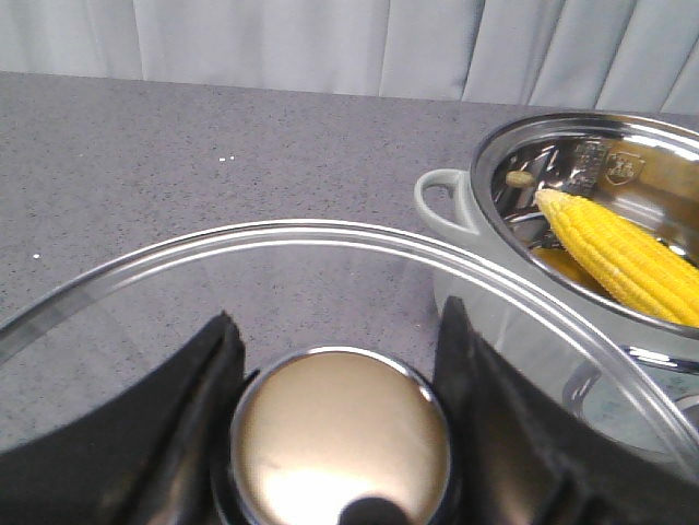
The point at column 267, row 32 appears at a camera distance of 0.688 m.
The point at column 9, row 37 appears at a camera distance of 0.696 m.
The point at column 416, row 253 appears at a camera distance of 0.204 m.
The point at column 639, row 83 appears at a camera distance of 0.735 m.
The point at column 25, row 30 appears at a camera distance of 0.689 m.
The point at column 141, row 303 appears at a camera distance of 0.422 m.
